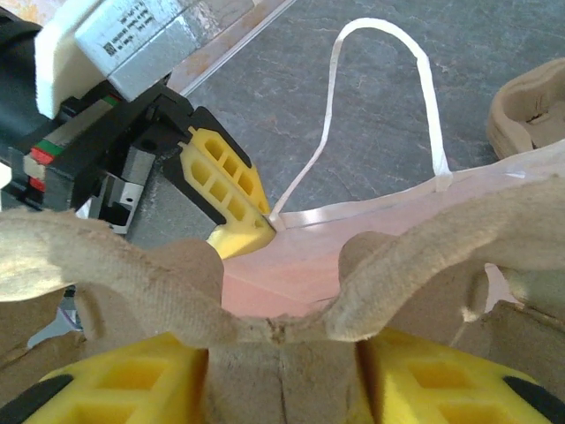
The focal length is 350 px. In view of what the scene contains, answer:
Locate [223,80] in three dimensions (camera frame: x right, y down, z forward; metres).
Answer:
(-0.107, -0.221, 0.593)

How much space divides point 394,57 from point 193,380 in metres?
0.513

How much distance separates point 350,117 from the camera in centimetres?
47.8

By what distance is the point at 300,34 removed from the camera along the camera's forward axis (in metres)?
0.565

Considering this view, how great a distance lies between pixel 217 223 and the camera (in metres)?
0.147

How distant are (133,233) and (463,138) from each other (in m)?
0.392

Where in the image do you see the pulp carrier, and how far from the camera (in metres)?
(425, 238), 0.059 metres

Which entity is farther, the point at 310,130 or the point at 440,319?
the point at 310,130

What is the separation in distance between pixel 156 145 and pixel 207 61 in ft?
1.879

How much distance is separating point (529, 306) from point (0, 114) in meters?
0.185

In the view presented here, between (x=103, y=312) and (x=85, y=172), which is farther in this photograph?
(x=85, y=172)

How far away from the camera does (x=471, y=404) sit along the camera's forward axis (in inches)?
2.25

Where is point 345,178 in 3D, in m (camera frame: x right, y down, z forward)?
(0.077, -0.039, 0.449)

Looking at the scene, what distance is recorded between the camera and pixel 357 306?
0.200 ft

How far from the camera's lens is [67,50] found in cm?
10.7

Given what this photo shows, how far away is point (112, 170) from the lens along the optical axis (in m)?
0.141

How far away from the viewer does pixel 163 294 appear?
0.060 metres

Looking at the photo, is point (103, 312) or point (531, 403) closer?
point (531, 403)
